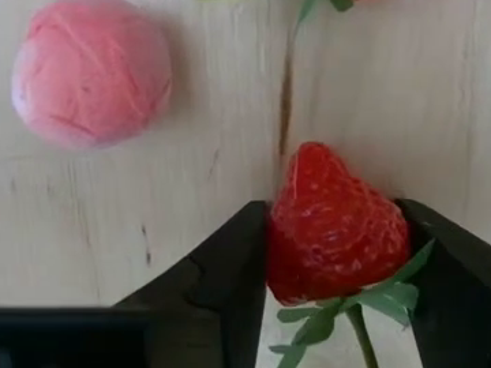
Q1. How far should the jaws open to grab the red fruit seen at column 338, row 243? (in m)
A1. 0.025 metres

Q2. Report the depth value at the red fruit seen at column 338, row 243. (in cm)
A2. 7.5 centimetres

